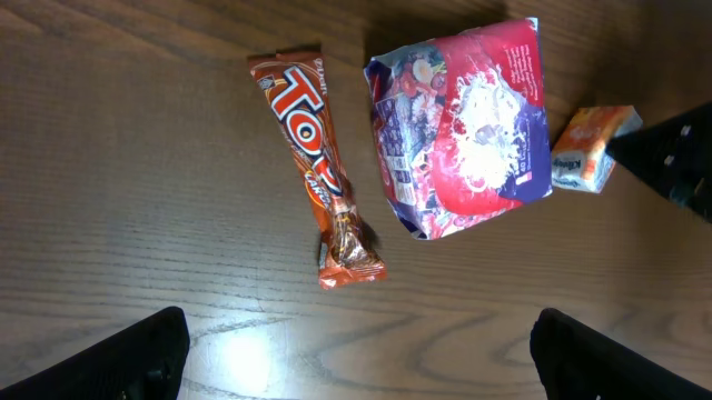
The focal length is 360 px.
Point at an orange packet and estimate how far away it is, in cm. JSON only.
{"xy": [287, 73], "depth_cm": 23.4}
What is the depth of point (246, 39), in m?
0.243
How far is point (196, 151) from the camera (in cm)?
24.6
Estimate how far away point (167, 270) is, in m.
0.255
